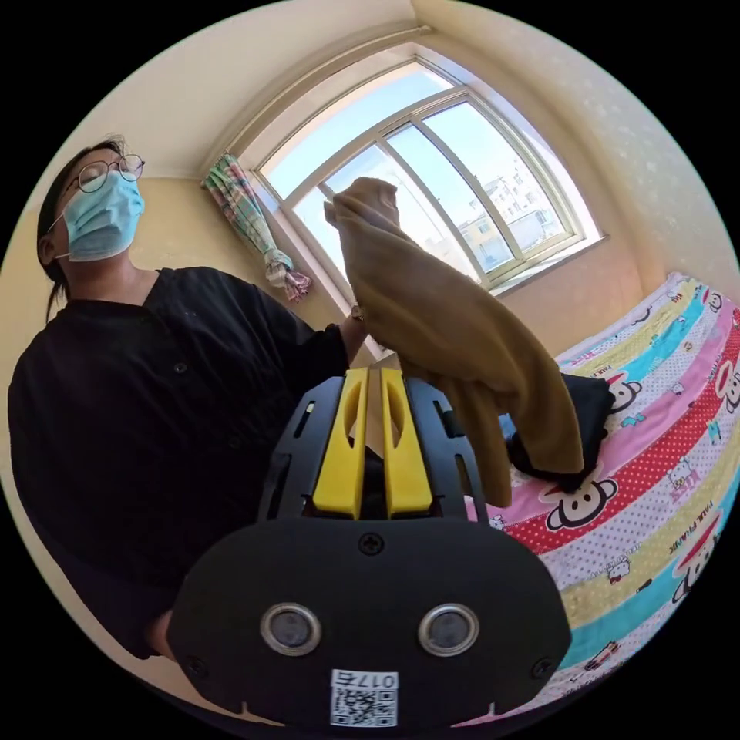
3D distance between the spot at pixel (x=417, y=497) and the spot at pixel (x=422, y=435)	1 inch
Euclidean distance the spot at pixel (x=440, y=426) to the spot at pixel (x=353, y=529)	2 inches
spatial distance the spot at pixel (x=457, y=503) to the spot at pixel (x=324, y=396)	3 inches
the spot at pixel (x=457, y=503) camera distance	2 inches
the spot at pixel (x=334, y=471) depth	3 inches
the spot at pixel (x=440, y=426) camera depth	3 inches
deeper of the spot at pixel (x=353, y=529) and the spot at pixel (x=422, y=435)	the spot at pixel (x=422, y=435)
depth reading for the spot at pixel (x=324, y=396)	4 inches
